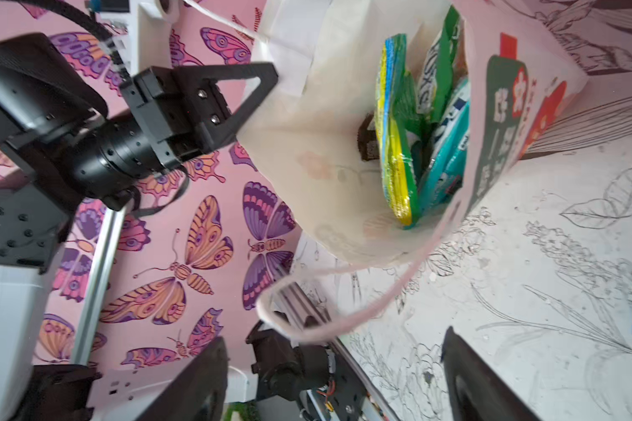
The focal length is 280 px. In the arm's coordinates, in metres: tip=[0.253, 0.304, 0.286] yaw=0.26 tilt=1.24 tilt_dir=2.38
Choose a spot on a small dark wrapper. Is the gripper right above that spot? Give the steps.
Small dark wrapper: at (367, 134)
Going straight down, the gripper lands at: (606, 346)
Gap right in the image ≈ -0.108 m
Gap up in the image ≈ 0.208 m
Image right, in the arm's axes = (cos(yaw), sin(yaw)) = (cos(0.26), sin(0.26)) = (0.966, 0.257)
Image up, in the arm's axes = (-sin(yaw), cos(yaw)) = (-0.257, 0.966)
Move = gap right × image right + gap up × image up = -0.108 × (0.966, 0.257) + 0.208 × (-0.257, 0.966) = (-0.158, 0.173) m
Target = tip + move = (0.253, 0.304) + (-0.158, 0.173) = (0.095, 0.477) m
Length of the move = √((-0.158)² + 0.173²) = 0.234 m
Lined up (within 0.02 m)? 0.234 ≥ 0.02, so no
